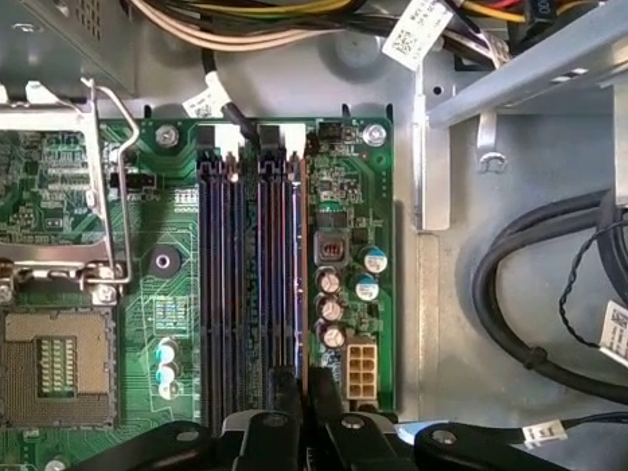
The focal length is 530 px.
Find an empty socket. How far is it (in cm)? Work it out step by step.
Pixel: (57, 366)
Edge pixels: (55, 310), (55, 427)
Span in pixels = 427 − 310 = 117 px
True span ≈ 4.1 cm
Distance = focal length × true span / span in pixels = 530 × 4.1 / 117 = 18.6 cm
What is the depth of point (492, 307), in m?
0.195
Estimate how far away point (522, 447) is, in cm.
19.4
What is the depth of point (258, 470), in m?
0.091
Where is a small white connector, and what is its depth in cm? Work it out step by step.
Pixel: (359, 366)
Edge pixels: (361, 338), (361, 403)
Span in pixels = 403 − 338 = 65 px
True span ≈ 2.1 cm
Distance = focal length × true span / span in pixels = 530 × 2.1 / 65 = 17.1 cm
